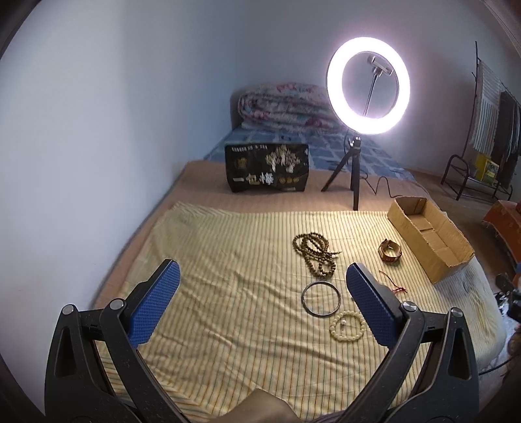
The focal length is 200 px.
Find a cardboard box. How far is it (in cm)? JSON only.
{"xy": [422, 215], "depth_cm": 49.3}
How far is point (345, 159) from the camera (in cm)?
53.2
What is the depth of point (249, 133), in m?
1.187
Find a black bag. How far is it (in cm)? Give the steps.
Location: (279, 166)
Opposite edges: (226, 167), (308, 166)
Size in the image = √((308 − 226)² + (167 − 166)²) = 82 px
Real size ≈ 23.5 cm
Distance from the camera = focal length × real size ÷ size in the image = 200 × 23.5 ÷ 82 = 57.3 cm
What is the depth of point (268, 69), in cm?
137.3
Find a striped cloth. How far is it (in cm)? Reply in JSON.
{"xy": [236, 331], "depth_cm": 26.5}
